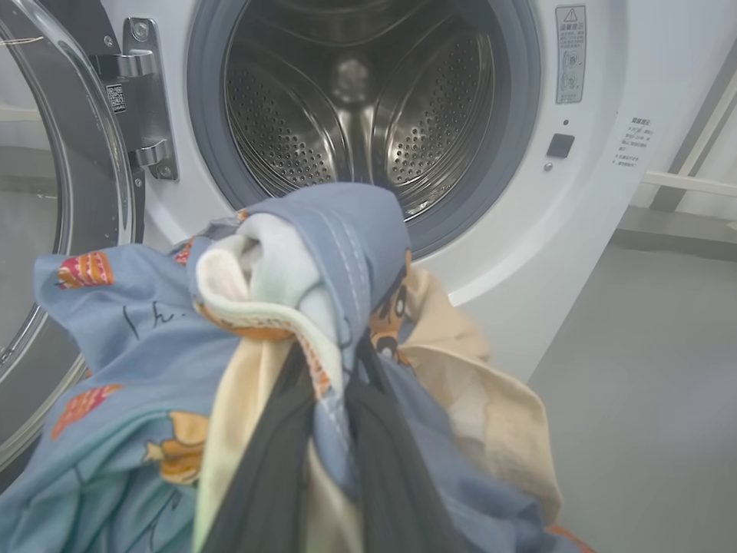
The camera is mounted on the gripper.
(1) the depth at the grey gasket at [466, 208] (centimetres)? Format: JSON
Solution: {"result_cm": 43.1}
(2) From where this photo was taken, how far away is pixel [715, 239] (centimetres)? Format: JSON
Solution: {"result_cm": 140.9}
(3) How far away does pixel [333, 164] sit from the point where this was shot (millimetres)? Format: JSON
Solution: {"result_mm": 721}
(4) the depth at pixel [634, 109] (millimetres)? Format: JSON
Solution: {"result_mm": 369}
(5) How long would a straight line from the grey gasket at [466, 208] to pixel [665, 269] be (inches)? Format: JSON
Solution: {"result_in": 48.5}
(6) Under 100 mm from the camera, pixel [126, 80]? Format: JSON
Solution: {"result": false}
